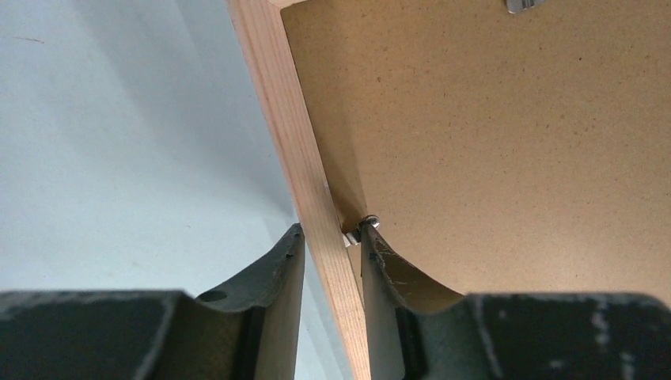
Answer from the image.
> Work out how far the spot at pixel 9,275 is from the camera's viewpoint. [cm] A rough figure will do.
15
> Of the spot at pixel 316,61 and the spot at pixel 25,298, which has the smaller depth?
spot at pixel 25,298
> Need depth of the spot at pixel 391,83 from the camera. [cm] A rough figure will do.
13
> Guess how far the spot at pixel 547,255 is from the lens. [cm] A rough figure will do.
18
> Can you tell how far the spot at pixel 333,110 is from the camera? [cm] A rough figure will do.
13
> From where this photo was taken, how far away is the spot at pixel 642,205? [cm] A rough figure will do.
17
